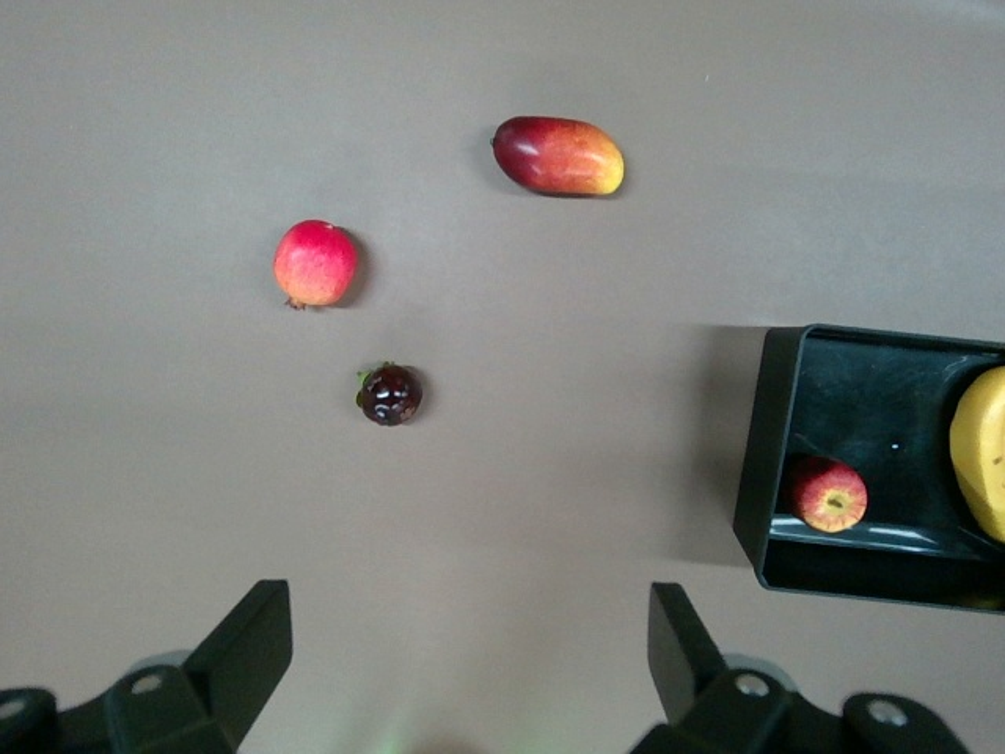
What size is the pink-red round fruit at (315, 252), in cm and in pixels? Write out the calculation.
Real size ≈ 7.8 cm
Edge pixels: (315, 220), (315, 305)
Size in the image = 305 - 220 = 85 px
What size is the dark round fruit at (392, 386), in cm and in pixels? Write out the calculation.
Real size ≈ 6.0 cm
Edge pixels: (380, 424), (399, 366)
Size in the image = sqrt((399 - 380)^2 + (424 - 366)^2) = 61 px
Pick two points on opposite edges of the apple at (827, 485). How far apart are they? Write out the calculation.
Real size ≈ 6.7 cm
Edge pixels: (817, 528), (834, 459)
Size in the image = sqrt((834 - 817)^2 + (528 - 459)^2) = 71 px
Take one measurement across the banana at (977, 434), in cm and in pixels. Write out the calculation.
Real size ≈ 14.7 cm
Edge pixels: (977, 377), (977, 520)
Size in the image = 520 - 377 = 143 px
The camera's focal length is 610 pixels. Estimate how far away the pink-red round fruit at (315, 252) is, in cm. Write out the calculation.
Depth = focal length * real size / size in the image = 610 * 7.8 / 85 = 56.0 cm
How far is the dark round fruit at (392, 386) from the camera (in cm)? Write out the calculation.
Depth = focal length * real size / size in the image = 610 * 6.0 / 61 = 60.0 cm
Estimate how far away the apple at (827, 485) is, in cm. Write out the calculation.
Depth = focal length * real size / size in the image = 610 * 6.7 / 71 = 57.6 cm
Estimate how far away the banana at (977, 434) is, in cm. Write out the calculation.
Depth = focal length * real size / size in the image = 610 * 14.7 / 143 = 62.7 cm
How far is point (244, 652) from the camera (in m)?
0.12
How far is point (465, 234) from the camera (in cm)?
60.5
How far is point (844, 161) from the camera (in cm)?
57.8
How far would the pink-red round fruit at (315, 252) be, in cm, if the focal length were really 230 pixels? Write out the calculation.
Depth = focal length * real size / size in the image = 230 * 7.8 / 85 = 21.1 cm
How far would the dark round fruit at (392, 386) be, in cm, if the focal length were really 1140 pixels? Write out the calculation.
Depth = focal length * real size / size in the image = 1140 * 6.0 / 61 = 112.1 cm
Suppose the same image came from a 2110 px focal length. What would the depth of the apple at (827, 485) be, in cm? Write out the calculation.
Depth = focal length * real size / size in the image = 2110 * 6.7 / 71 = 199.1 cm
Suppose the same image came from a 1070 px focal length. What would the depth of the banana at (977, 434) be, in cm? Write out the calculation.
Depth = focal length * real size / size in the image = 1070 * 14.7 / 143 = 110.0 cm
